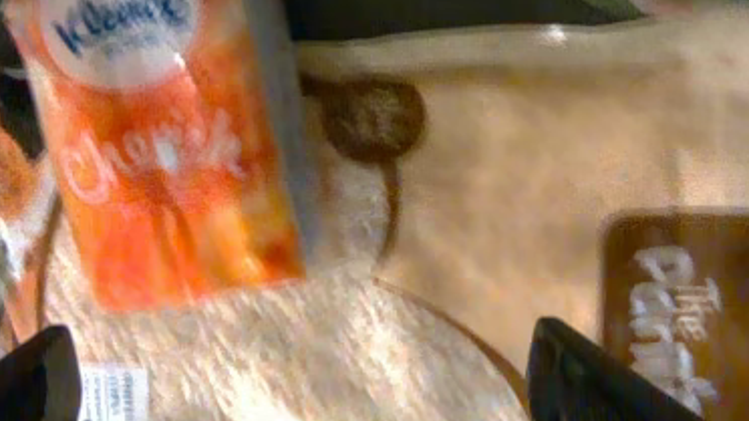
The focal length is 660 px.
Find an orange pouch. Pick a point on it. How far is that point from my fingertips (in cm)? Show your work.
Where the fingertips would meet: pixel (301, 357), depth: about 9.5 cm
Orange pouch: pixel (147, 27), depth: about 12.9 cm
Ahead = object depth - fingertip depth = 12.9 - 9.5 = 3.4 cm
Right of the fingertips: about -3.1 cm
Down from the fingertips: about -5.3 cm
Distance = sqrt(ahead^2 + right^2 + down^2) = sqrt(3.4^2 + (-3.1)^2 + (-5.3)^2) = 7.0 cm
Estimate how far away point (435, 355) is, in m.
0.154
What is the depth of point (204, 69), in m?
0.128
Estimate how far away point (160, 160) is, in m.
0.134
